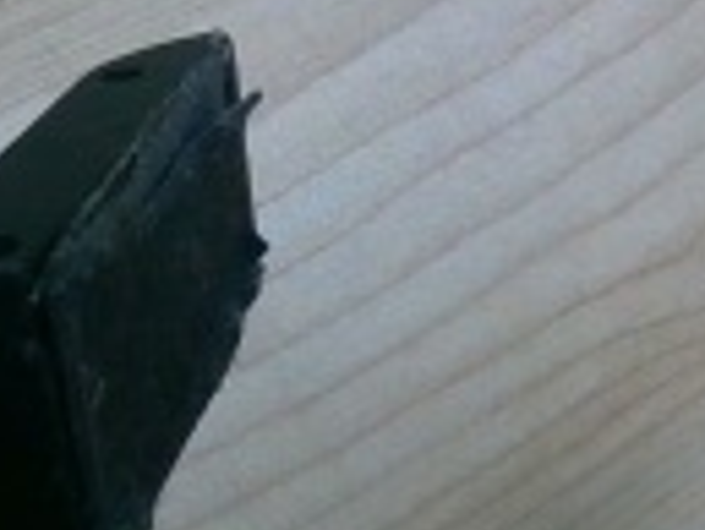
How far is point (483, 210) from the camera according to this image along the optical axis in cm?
16.3

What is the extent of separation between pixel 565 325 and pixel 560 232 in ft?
0.044

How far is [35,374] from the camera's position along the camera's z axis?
0.252 feet

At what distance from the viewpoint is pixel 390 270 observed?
0.160 m

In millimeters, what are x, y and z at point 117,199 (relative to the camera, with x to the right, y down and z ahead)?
(-15, -5, 84)

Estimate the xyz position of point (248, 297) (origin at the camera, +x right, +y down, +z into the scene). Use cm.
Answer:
(-0.9, 0.3, 11.1)

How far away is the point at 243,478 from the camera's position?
0.490 ft

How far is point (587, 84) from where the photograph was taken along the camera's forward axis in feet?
0.563

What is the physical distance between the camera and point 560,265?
0.160 meters

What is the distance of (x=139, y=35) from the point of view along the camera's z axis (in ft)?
0.572

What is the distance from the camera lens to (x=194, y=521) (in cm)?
14.7

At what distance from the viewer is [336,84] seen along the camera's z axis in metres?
0.171

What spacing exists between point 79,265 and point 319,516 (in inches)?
3.03

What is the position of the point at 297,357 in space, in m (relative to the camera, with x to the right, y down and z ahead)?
(-0.006, 0.011, 0.155)
